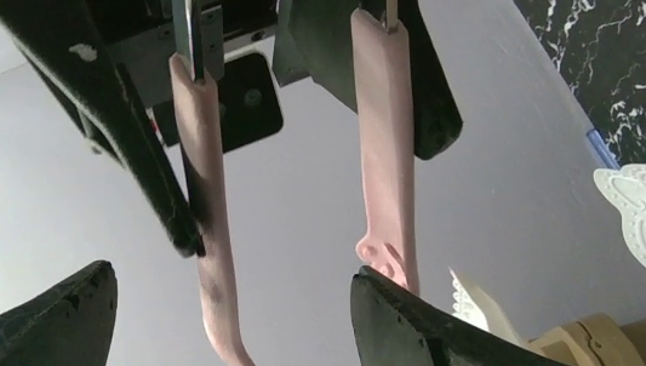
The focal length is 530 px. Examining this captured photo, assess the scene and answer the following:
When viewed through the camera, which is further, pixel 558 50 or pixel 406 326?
pixel 558 50

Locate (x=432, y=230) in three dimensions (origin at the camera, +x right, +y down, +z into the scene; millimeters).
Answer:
(139, 64, 713)

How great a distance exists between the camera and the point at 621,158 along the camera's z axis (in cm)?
65.0

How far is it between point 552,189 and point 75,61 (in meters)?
0.68

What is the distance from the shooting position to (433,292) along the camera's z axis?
0.69 meters

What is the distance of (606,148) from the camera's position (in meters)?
0.68

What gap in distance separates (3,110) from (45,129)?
0.10 meters

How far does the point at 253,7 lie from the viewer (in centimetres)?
19.8

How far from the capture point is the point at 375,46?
0.12 metres

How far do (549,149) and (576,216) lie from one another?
89mm

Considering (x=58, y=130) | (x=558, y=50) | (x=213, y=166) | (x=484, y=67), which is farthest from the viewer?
(x=58, y=130)

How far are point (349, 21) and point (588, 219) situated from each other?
2.088ft

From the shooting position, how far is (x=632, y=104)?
0.59 m

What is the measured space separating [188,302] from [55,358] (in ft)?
2.16

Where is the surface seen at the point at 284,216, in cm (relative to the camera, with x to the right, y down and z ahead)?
(-5.7, 4.8, 74.5)

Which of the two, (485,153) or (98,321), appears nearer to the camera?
(98,321)

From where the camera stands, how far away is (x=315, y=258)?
725 mm

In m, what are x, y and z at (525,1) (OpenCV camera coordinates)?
(0.250, -0.227, 0.717)

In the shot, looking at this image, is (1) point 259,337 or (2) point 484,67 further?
(2) point 484,67

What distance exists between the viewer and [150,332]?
2.337 ft

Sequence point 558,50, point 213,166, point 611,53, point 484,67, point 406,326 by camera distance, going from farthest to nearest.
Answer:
point 484,67
point 558,50
point 611,53
point 213,166
point 406,326

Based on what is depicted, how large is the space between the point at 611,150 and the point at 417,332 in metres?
0.65

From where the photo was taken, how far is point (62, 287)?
4.37 inches
